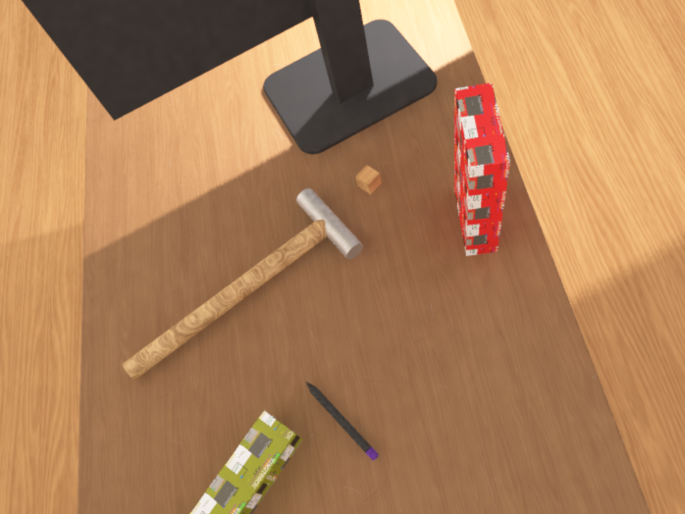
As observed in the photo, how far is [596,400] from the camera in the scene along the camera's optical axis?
2.140 ft

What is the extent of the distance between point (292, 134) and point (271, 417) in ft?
1.320

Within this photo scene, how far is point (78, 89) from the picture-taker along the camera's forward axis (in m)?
1.910

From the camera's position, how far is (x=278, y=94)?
900mm

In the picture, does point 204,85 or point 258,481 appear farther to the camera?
point 204,85

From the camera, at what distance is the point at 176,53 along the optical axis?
2.328 feet

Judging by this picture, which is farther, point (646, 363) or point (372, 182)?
point (646, 363)

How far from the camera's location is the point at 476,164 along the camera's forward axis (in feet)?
1.906

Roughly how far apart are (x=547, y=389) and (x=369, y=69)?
0.479 meters

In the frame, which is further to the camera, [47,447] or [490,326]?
[47,447]

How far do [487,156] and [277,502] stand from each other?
0.423 m

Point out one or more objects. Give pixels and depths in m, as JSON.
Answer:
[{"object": "box", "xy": [479, 167], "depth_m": 0.581}, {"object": "hammer", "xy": [251, 281], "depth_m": 0.755}, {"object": "block", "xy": [368, 179], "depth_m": 0.794}, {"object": "pen", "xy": [342, 422], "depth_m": 0.675}]

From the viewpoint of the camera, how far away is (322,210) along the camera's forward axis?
780mm

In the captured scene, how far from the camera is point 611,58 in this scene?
1.627 meters

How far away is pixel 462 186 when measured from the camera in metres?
0.677

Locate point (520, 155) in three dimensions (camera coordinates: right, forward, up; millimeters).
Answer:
(444, 1542, 254)

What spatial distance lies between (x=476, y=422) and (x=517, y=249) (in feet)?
0.703

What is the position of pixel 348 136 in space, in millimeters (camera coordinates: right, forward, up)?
(9, 852, 167)
